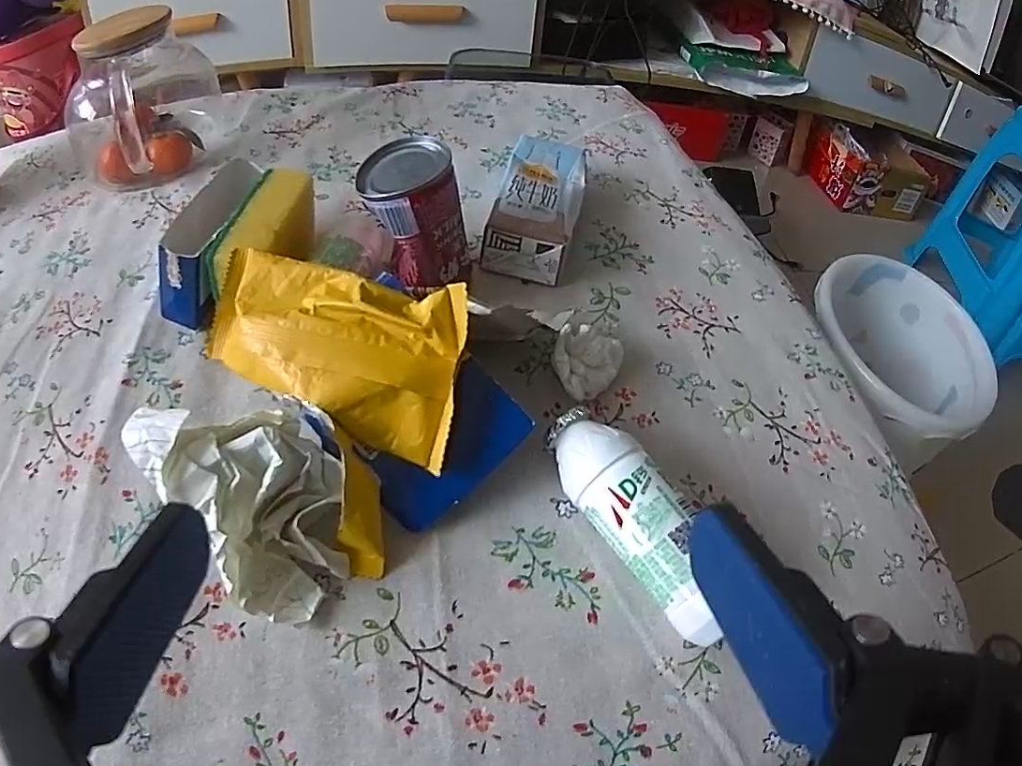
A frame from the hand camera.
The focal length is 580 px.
Which edge should a side-to-side scan start from, left or right, if the crumpled paper ball at pixel (270,507) is meant to come ahead of the blue wrapper at pixel (470,444)?
1: right 2: left
Answer: 2
With x counting up from the image's left edge, would assigning the small tissue wad at pixel (587,358)'s x to the crumpled paper ball at pixel (270,507) by mistake give an x that is too small or too large?
1: too large 2: too small
Answer: 1
Facing the lens head-on, would the white bin at pixel (910,349) be off to your right or left?
1: right 2: left
Answer: 2
If the goal is to get the yellow snack bag at pixel (348,342) nearer the photo's vertical midline, should I tap its right or left side?
1: left 2: right
Answer: 1
